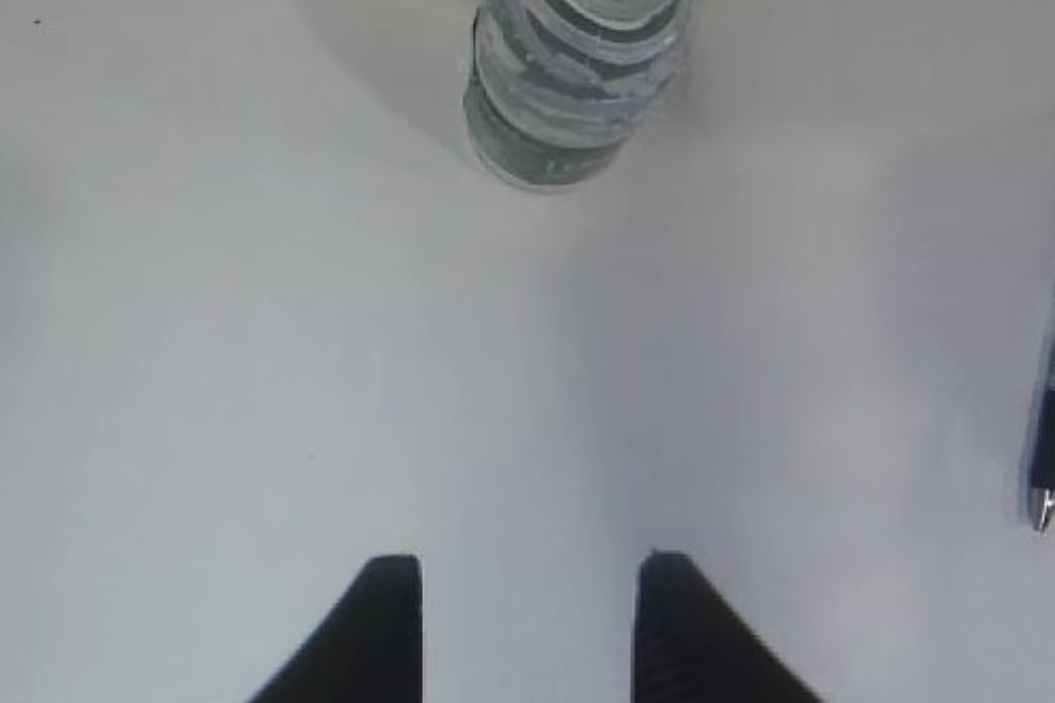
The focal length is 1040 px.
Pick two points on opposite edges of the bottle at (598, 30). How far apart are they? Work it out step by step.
Actual span ≈ 5.8 cm
Edges: (483, 8), (685, 47)
Span in the image = √((685 − 483)² + (47 − 8)²) = 206 px
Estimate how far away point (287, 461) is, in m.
0.385
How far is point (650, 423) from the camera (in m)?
0.397
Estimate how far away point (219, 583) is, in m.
0.381
